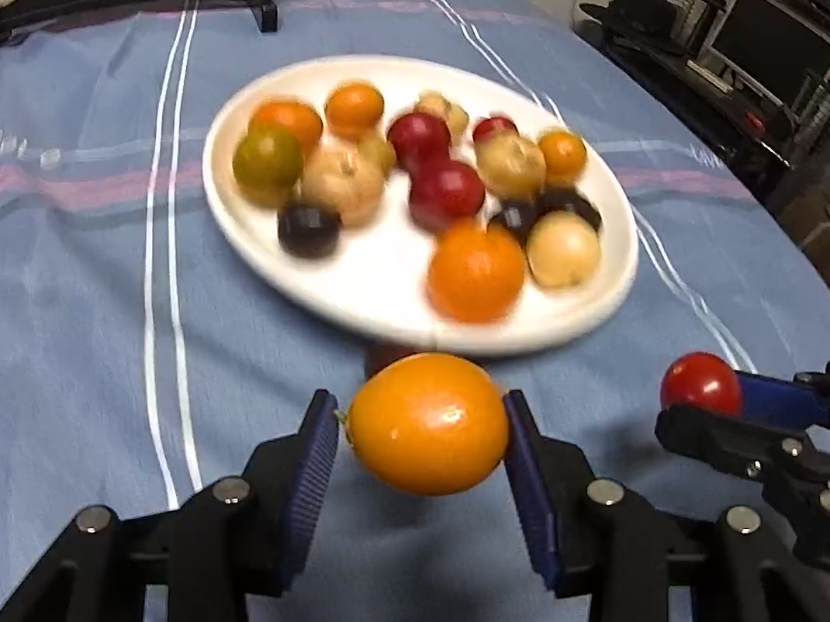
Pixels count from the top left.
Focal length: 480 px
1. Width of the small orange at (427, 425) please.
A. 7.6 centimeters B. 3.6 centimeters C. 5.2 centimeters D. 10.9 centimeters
B
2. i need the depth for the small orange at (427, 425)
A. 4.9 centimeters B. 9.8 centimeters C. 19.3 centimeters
B
